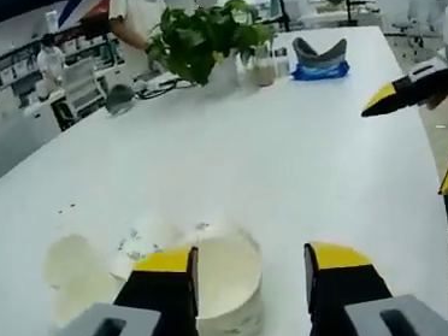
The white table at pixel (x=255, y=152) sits 45.3 cm from the camera.
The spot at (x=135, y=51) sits 138.8 cm from the camera.
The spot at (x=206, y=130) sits 58.0 cm from the camera.
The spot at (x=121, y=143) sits 64.6 cm from the camera.
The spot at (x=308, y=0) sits 438.5 cm from the camera.
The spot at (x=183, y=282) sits 8.6 cm from the camera.
